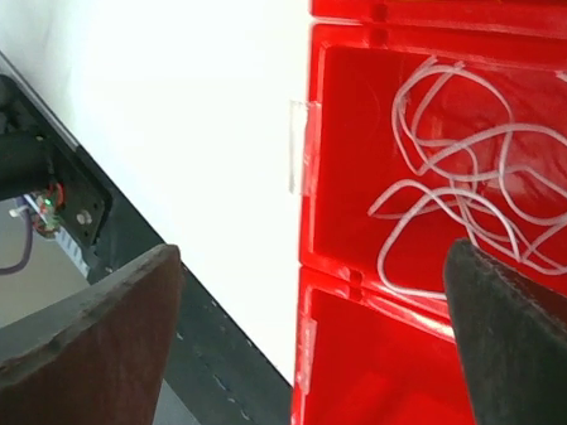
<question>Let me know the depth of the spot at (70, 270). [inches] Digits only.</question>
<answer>23.5</answer>
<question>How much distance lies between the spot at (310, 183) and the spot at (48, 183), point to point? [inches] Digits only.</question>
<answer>14.7</answer>
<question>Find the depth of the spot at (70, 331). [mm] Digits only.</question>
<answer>90</answer>
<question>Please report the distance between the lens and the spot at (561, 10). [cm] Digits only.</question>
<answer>17.6</answer>
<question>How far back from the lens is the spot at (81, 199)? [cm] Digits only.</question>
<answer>53.4</answer>
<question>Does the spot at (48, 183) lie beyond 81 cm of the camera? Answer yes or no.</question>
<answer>No.</answer>
